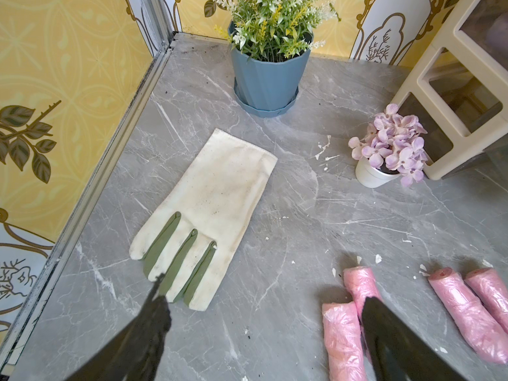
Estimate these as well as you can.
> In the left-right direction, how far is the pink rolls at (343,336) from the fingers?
9cm to the right to line up with the pink rolls at (343,336).
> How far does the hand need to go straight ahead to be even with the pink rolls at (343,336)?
Approximately 9cm.
